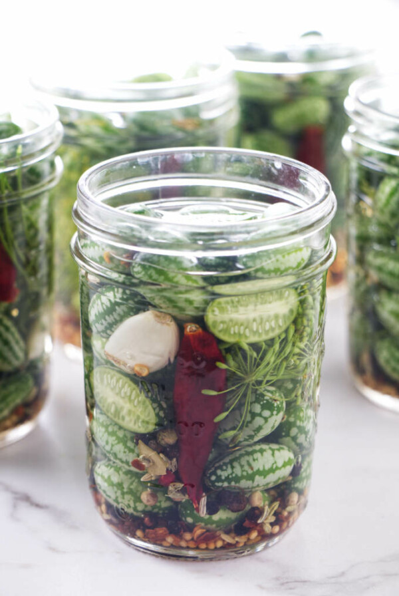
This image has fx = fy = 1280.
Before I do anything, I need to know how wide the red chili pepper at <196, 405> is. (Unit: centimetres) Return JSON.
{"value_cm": 1.6}
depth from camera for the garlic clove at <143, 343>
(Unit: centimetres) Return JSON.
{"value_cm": 42.3}
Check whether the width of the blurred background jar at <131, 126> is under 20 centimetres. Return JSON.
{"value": true}
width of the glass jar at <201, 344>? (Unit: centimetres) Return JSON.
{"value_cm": 8.0}
